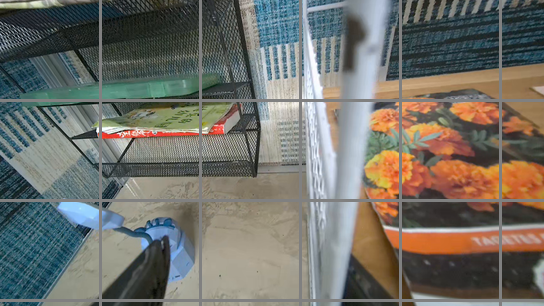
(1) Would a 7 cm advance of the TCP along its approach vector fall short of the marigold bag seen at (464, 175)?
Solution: no
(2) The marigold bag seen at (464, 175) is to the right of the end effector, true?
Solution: yes
